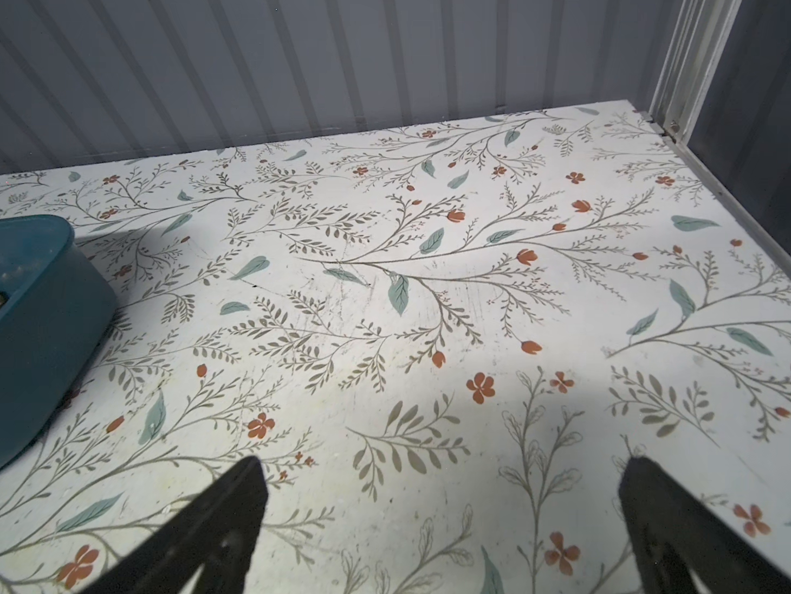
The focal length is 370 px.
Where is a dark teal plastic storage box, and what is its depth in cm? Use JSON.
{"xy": [15, 355], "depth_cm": 19.9}
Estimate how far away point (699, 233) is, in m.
0.28
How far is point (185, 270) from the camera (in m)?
0.30
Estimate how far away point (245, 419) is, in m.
0.21
